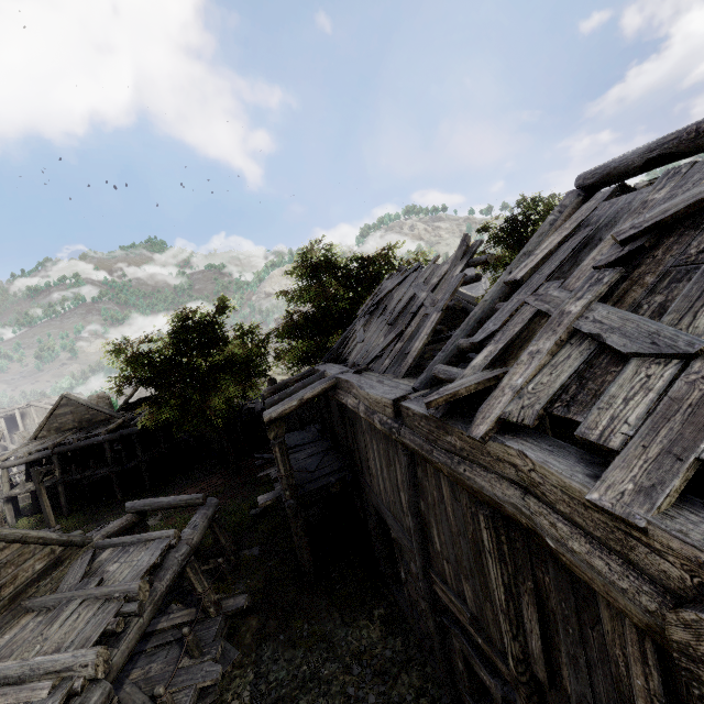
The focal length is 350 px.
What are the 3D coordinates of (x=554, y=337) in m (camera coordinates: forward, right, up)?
(3.88, 2.23, 0.16)

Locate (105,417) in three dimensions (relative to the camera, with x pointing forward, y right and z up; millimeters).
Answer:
(28609, -20071, -5320)

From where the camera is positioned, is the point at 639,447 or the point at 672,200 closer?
the point at 639,447

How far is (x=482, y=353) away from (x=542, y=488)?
215cm

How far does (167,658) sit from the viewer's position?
8891 mm

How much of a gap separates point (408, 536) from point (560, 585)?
4357mm

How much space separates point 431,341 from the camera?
1241 centimetres

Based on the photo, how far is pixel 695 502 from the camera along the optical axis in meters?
2.17

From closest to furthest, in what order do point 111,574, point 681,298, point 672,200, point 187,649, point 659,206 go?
point 681,298
point 672,200
point 659,206
point 111,574
point 187,649

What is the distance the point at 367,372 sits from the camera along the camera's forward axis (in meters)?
10.4

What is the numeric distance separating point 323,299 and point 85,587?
50.1ft

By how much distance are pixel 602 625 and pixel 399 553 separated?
18.9 feet

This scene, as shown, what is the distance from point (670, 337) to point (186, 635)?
1121cm

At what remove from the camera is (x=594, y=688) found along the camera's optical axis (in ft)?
9.69

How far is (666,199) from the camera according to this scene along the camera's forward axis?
14.4 ft

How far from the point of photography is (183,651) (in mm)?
8242

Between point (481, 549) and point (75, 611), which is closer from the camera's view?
point (481, 549)

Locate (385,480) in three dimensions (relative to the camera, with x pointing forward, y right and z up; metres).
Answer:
(7.90, 0.75, -2.88)

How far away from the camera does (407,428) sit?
5875mm

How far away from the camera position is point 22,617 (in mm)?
7098

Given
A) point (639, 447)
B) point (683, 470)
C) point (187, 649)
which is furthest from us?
point (187, 649)

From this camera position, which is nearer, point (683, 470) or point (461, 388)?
point (683, 470)

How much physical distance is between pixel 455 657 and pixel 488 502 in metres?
4.11
